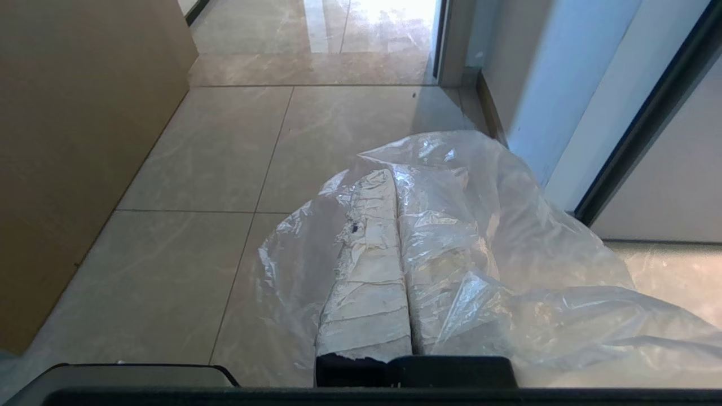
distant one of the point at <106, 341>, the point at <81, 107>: The point at <81, 107>.
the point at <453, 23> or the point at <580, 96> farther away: The point at <453, 23>.
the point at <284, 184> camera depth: 41.4 inches.
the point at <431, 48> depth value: 59.2 inches.
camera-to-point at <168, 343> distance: 30.2 inches.
